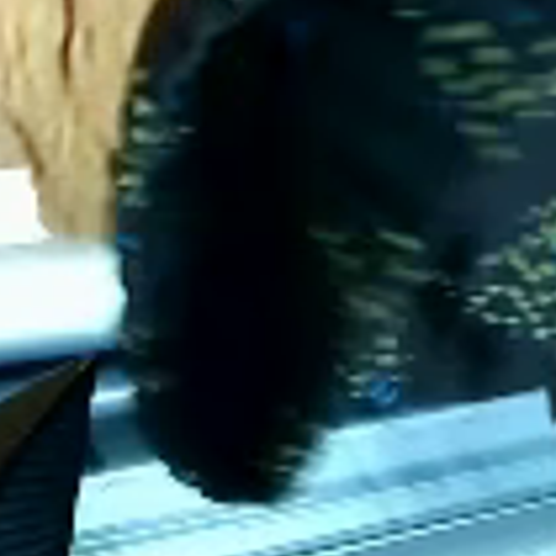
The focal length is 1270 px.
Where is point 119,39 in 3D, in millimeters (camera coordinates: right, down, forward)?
(-24, -37, 194)

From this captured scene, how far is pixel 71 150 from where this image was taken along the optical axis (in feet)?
0.668

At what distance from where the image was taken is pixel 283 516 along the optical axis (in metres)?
0.272

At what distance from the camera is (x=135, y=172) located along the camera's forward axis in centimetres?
20.6

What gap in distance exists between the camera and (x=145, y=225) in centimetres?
21.2

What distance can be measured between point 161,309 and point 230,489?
4.8 cm

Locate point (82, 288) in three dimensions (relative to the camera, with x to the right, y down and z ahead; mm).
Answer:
(-34, 2, 220)

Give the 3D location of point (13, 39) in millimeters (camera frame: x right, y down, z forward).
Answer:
(-40, -36, 190)

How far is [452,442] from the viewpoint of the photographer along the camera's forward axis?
0.921 feet

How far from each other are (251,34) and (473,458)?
13.0 cm

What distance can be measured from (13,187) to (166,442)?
0.211ft

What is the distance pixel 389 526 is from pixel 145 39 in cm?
14.0

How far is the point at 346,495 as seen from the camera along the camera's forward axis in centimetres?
27.7

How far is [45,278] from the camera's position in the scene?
0.709ft

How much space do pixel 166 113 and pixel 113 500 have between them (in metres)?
0.086

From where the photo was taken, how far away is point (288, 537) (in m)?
0.278

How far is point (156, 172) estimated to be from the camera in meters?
0.206
